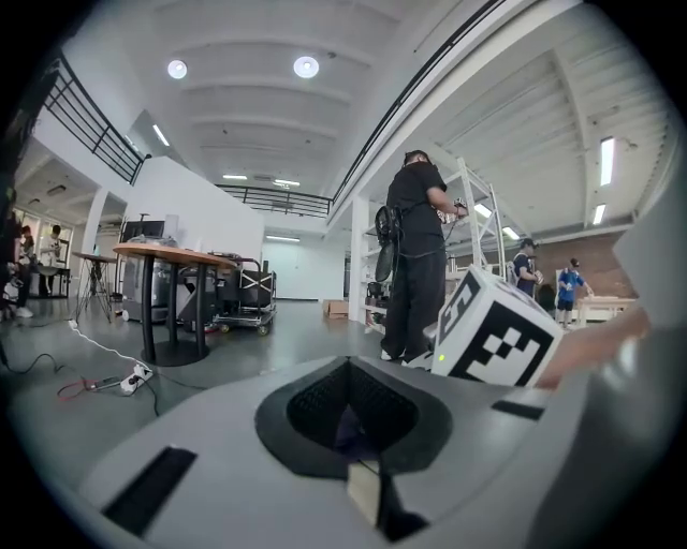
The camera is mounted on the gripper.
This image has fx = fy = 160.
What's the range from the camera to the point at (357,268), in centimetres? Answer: The distance from the camera to the point at (357,268) is 276.4 centimetres.
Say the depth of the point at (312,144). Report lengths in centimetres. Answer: The distance from the camera to the point at (312,144) is 469.0 centimetres.
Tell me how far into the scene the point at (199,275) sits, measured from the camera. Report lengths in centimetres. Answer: From the lens, the point at (199,275) is about 97.1 centimetres away.
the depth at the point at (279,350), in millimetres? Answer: From the lens, the point at (279,350) is about 1307 millimetres away.
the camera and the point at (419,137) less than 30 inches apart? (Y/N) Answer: N
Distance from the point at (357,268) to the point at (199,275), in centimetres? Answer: Measured in 3D, the distance from the point at (199,275) to the point at (357,268) is 222.4 centimetres.
